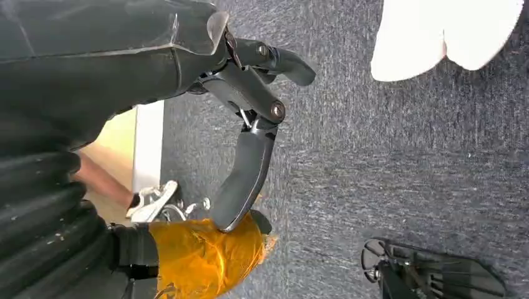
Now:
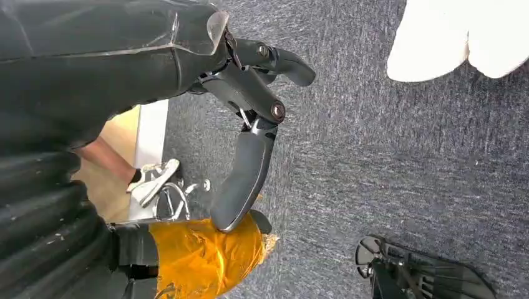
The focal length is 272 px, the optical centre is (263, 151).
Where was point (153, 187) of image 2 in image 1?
[153, 210]
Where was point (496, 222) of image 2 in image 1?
[496, 212]
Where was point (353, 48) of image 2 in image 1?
[338, 56]
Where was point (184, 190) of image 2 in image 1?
[184, 211]
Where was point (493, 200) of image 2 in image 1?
[490, 190]
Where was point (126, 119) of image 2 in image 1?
[121, 145]
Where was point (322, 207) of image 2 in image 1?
[323, 215]
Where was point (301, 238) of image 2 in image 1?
[305, 248]
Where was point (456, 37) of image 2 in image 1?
[433, 35]
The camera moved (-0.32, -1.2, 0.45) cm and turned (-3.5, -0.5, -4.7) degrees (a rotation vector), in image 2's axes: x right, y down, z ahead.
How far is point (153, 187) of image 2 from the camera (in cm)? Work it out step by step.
In image 1: (153, 210)
Lens distortion: small
Without the rotation = (153, 210) rotated by (3.5, 0.5, 4.7) degrees = (153, 184)
Parallax in y = 184 - 187 = -3 px, too small to triangulate
Depth by eye ≈ 115.1 cm
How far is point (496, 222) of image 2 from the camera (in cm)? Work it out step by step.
In image 1: (496, 212)
Lens distortion: small
Without the rotation = (496, 212) rotated by (3.5, 0.5, 4.7) degrees = (492, 214)
Parallax in y = 214 - 222 = -8 px, too small to triangulate
Depth by eye ≈ 43.8 cm
